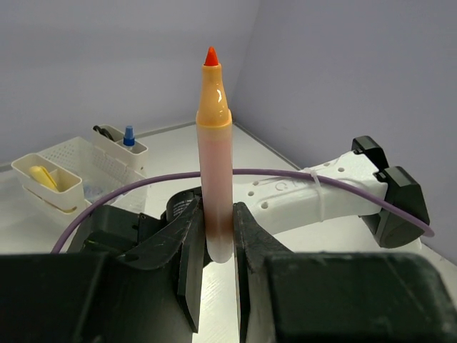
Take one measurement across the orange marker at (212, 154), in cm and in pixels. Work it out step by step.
Physical size ≈ 1.4 cm
Endpoints: (198, 155), (232, 154)
Size in pixels = sqrt((232 - 198)^2 + (155 - 154)^2) = 34 px
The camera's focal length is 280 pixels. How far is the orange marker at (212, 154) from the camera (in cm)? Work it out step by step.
Depth = focal length * physical size / size in pixels = 280 * 1.4 / 34 = 11.5 cm
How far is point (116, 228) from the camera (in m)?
0.278
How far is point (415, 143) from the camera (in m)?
0.722
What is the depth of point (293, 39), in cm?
86.4
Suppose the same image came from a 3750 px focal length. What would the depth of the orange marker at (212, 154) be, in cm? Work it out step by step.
Depth = focal length * physical size / size in pixels = 3750 * 1.4 / 34 = 154.4 cm
